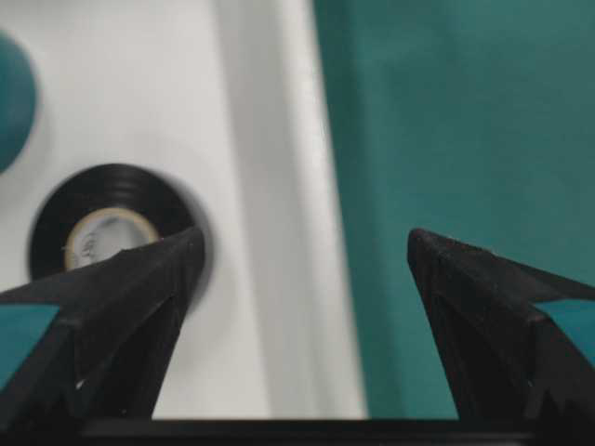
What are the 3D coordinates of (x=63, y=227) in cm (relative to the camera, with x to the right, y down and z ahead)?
(-8.5, 0.3, 22.4)

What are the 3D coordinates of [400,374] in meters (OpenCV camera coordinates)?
(0.043, 0.059, 0.224)

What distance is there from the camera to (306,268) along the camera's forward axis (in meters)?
0.192

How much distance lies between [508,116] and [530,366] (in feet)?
0.485

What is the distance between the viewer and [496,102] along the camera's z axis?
21.8 cm

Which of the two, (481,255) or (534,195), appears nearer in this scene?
(481,255)

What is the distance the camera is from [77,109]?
0.796 feet

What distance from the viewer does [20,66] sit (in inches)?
9.31

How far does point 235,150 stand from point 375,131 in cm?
5.5

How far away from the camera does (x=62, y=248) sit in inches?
8.83

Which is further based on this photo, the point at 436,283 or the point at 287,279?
the point at 287,279

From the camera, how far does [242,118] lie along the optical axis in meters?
0.232

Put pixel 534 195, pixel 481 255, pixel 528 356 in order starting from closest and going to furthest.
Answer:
pixel 528 356 < pixel 481 255 < pixel 534 195

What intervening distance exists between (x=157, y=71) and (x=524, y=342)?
0.618 feet

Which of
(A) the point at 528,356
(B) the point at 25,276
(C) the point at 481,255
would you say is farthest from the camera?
(B) the point at 25,276

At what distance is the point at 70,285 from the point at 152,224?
10.6cm

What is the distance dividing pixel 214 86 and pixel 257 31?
0.090 feet

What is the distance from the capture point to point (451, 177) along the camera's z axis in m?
0.221

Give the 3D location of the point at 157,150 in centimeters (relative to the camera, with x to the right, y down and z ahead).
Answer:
(-5.2, -2.8, 23.7)

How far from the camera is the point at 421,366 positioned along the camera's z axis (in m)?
0.223

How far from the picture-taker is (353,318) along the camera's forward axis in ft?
0.742

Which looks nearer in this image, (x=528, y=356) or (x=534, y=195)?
(x=528, y=356)

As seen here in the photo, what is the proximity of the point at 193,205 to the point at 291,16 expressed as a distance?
80 millimetres
